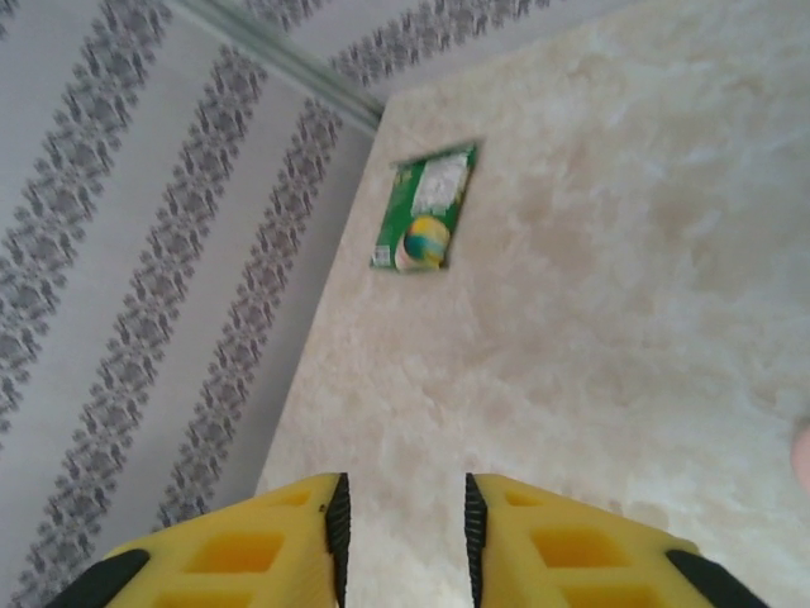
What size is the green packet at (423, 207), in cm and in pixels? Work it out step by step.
Real span ≈ 14.6 cm
Opposite edges: (407, 272), (438, 151)
Span in the image = √((438 − 407)² + (272 − 151)²) = 125 px
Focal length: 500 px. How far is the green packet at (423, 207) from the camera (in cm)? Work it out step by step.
Depth = focal length × real span ÷ span in the image = 500 × 14.6 ÷ 125 = 58.4 cm
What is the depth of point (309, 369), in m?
0.699
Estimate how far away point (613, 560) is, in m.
0.064
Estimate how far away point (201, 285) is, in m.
0.690
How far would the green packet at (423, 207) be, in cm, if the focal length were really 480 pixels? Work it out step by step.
Depth = focal length × real span ÷ span in the image = 480 × 14.6 ÷ 125 = 56.1 cm
